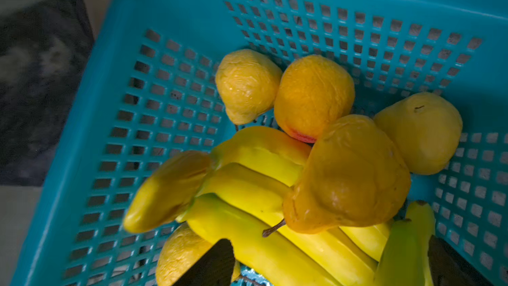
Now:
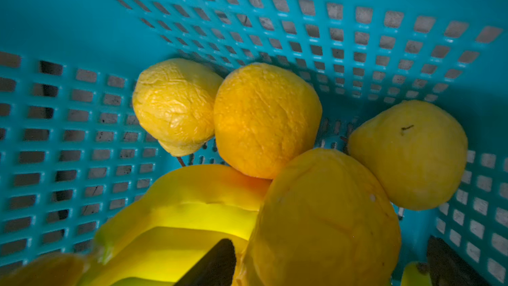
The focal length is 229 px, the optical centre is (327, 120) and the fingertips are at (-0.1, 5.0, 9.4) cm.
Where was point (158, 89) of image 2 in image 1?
[240, 67]
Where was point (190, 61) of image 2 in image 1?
[257, 52]
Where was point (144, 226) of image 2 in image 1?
[232, 157]
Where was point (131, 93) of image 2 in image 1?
[214, 70]
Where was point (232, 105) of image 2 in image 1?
[298, 80]
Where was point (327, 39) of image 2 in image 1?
[368, 40]
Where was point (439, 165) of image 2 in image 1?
[441, 136]
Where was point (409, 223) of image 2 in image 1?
[416, 189]
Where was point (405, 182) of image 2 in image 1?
[415, 146]
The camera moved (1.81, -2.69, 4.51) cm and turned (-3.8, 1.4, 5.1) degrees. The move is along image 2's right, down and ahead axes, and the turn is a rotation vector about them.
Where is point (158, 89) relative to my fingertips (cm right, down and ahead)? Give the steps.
In image 1: (240, 67)
Lens distortion: small
With the camera's turn undone = (240, 67) rotated by (3.8, -1.4, -5.1) degrees = (227, 59)
Parallax in x = 227 - 158 = 69 px
Pixels from centre = 227 - 327 = -100 px
Depth = (focal length * move right - pixels from centre * move ahead) / parallax = (229 * 1.81 - (-100) * 4.51) / 69 = (414.49 - (-451)) / 69 = 865.49 / 69 = 12.5 cm
Right of the camera = (x - centre x) * depth / focal length = (158 - 327) * 12.5 / 229 = -9.2 cm
Down from the camera = (y - centre y) * depth / focal length = (89 - 120) * 12.5 / 229 = -1.7 cm
From the fingertips = (right, down, depth) - fingertips = (-9.2, -1.7, 12.5) - (-0.1, 5.0, 9.4) = (-9.1, -6.7, 3.1) cm
Between the fingers? no
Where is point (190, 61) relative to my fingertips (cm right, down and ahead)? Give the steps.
In image 1: (257, 52)
Lens distortion: small
With the camera's turn undone = (257, 52) rotated by (3.8, -1.4, -5.1) degrees = (243, 42)
Parallax in x = 243 - 190 = 53 px
Pixels from centre = 243 - 327 = -84 px
Depth = (focal length * move right - pixels from centre * move ahead) / parallax = (229 * 1.81 - (-84) * 4.51) / 53 = (414.49 - (-378.84)) / 53 = 793.33 / 53 = 15.0 cm
Right of the camera ≈ -9.0 cm
Down from the camera ≈ -3.6 cm
From the fingertips = (right, down, depth) - fingertips = (-9.0, -3.6, 15.0) - (-0.1, 5.0, 9.4) = (-8.9, -8.6, 5.6) cm
Between the fingers? no
